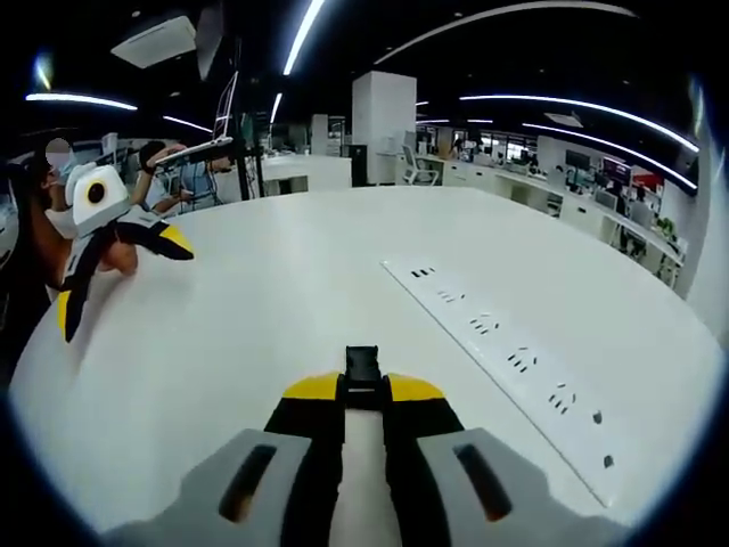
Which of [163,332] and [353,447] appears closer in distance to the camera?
[353,447]

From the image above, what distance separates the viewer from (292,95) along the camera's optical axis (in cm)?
422.7

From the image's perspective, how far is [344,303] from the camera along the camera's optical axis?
192 mm

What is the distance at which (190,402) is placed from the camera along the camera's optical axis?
10.0cm

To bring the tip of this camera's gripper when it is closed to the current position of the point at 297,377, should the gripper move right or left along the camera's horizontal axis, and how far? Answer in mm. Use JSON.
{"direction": "left", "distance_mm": 50}

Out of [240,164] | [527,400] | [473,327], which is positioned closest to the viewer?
[527,400]

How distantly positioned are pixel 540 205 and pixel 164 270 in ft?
11.064

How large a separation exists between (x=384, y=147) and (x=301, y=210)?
14.629 feet

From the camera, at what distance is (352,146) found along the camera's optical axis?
443.5cm

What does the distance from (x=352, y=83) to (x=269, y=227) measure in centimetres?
571.4

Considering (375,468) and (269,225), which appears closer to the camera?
(375,468)

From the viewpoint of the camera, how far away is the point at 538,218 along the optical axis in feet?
1.547

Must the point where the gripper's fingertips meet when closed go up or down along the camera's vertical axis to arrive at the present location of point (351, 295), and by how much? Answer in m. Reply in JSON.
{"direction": "up", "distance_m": 0.036}

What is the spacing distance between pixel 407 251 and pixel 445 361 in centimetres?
16.2

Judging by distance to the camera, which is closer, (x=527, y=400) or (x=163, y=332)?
(x=527, y=400)

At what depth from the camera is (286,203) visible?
0.495m

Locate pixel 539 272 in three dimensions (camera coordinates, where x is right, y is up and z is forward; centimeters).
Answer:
(21.3, -0.1, 23.4)

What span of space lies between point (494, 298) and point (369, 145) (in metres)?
4.737

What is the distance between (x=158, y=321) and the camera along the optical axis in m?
0.157

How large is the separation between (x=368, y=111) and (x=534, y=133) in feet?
11.342

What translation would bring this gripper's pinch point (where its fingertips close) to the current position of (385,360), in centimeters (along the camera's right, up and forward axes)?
(0.2, 0.1, 1.3)

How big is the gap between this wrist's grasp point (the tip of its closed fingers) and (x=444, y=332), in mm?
59

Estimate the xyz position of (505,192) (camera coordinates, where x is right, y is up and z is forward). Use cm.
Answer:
(148.4, 83.9, 209.7)

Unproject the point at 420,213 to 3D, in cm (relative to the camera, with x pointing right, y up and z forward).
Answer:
(10.5, 10.7, 42.0)

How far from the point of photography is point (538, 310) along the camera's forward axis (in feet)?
0.574

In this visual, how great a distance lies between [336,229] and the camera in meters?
0.343

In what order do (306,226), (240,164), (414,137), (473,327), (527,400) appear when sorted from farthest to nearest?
(414,137)
(240,164)
(306,226)
(473,327)
(527,400)
